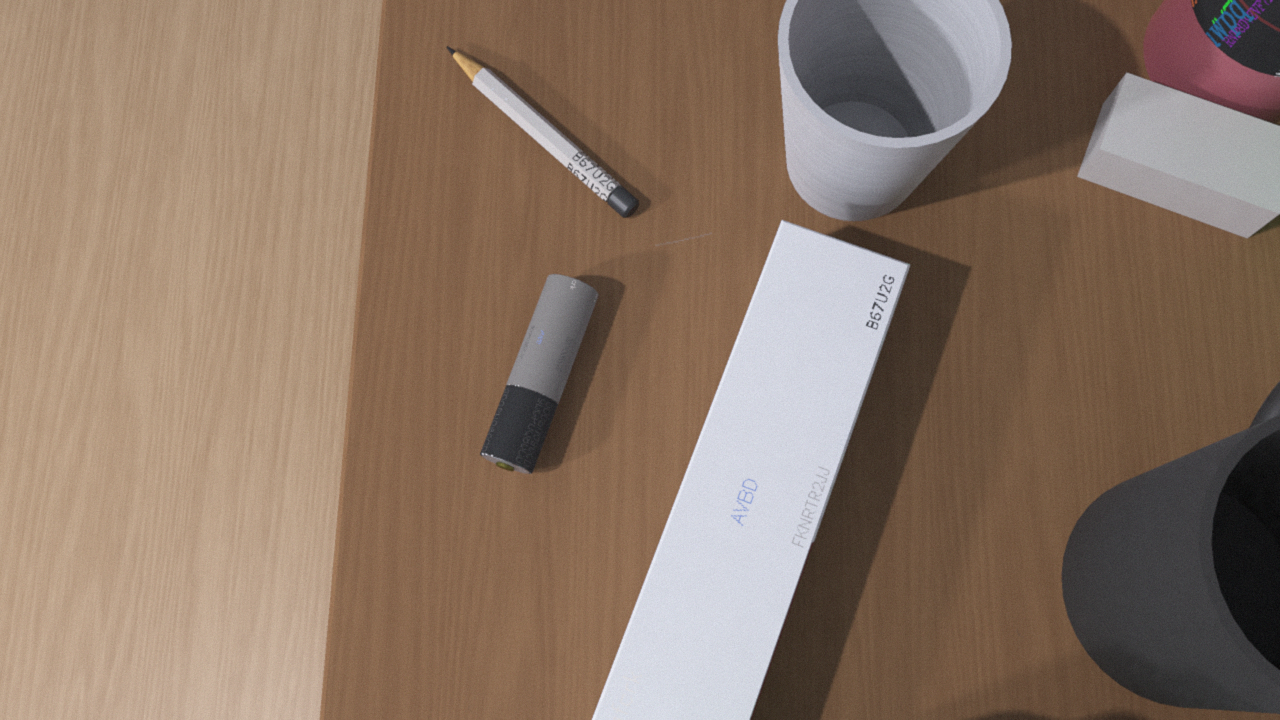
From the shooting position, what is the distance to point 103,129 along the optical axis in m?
1.35

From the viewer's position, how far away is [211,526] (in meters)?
1.24

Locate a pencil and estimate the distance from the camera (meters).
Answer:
[549, 136], 0.421 meters

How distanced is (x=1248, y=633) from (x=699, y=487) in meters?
0.18

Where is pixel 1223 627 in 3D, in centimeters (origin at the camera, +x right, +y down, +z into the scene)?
(13.7, 6.3, 28.1)

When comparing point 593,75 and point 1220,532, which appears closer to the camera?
point 1220,532

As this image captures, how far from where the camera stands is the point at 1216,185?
39.4 centimetres

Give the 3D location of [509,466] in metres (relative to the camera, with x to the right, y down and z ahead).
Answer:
(-0.042, 0.035, 0.387)

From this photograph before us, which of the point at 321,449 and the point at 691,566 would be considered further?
the point at 321,449

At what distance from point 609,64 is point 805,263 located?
0.12 metres

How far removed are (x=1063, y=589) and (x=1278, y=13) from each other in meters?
0.19

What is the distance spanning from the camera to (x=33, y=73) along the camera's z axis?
4.512 feet

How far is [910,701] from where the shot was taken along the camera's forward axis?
1.237ft

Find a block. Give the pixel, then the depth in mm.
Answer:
(1186, 156), 397 mm

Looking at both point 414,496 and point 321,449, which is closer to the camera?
point 414,496

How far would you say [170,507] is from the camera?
124.2 centimetres

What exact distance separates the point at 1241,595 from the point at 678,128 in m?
0.24

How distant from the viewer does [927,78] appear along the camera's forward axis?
0.39m

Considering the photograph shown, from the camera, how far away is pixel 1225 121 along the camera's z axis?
15.74 inches
